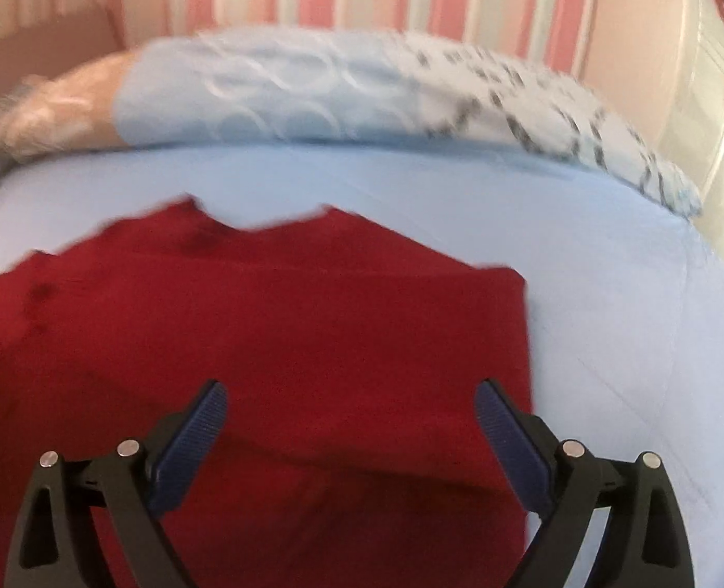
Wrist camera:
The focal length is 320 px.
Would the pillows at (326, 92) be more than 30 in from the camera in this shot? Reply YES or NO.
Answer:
NO
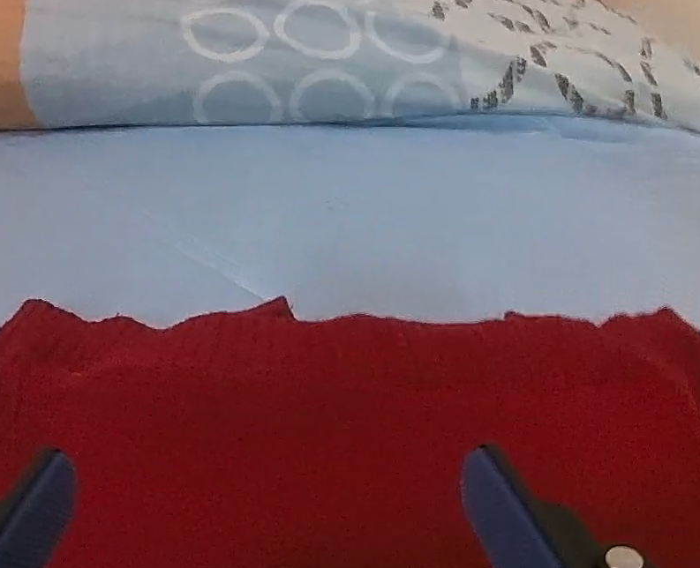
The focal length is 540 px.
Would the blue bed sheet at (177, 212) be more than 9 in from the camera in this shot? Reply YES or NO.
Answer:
YES
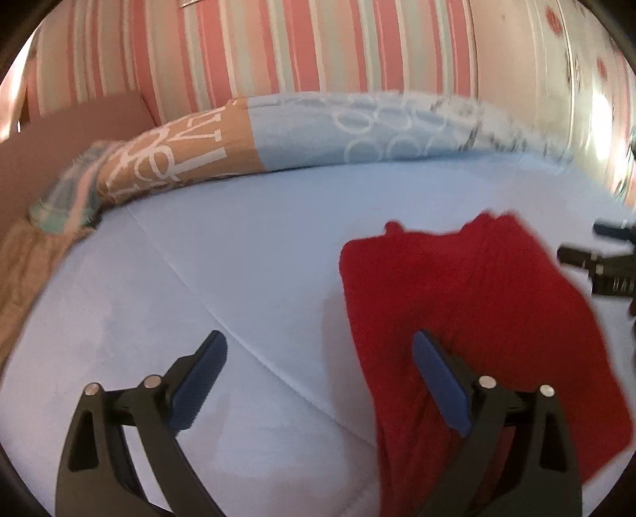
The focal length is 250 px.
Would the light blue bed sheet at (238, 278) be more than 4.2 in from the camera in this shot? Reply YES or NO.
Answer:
YES
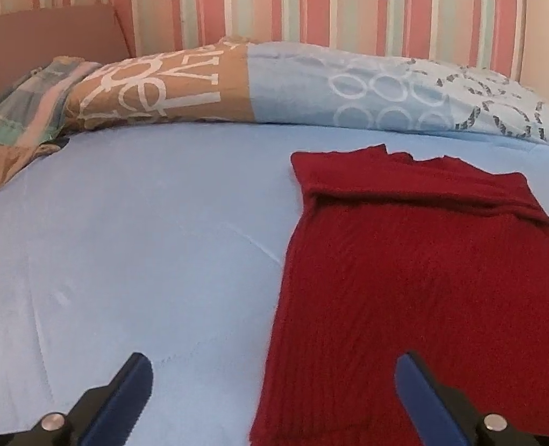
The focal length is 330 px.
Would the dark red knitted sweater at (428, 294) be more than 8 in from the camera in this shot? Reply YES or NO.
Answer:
YES
